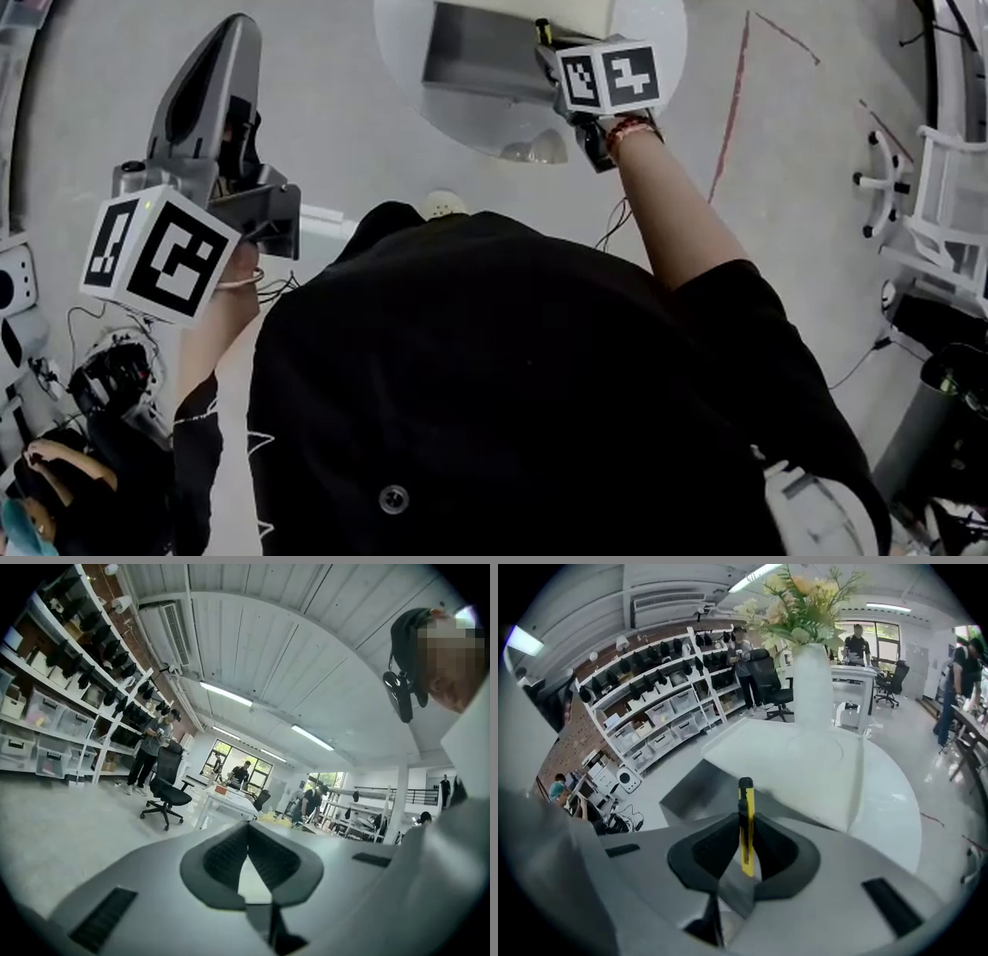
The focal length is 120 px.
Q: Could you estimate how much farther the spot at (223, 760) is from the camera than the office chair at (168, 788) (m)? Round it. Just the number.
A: 3.1
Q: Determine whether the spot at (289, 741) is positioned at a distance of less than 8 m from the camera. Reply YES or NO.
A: YES
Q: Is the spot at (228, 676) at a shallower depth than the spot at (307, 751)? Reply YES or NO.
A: YES
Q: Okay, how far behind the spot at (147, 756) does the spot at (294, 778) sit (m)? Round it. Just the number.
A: 2.9
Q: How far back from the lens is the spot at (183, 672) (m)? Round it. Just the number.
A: 2.3
